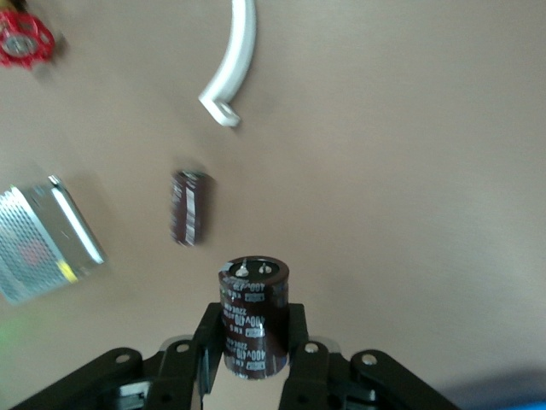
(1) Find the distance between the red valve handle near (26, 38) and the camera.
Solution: 10.5 inches
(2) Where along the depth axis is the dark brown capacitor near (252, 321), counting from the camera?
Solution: 5.1 inches
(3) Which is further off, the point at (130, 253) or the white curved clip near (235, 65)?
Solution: The point at (130, 253)
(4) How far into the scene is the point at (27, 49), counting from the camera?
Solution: 10.8 inches
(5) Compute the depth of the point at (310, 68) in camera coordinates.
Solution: 9.8 inches
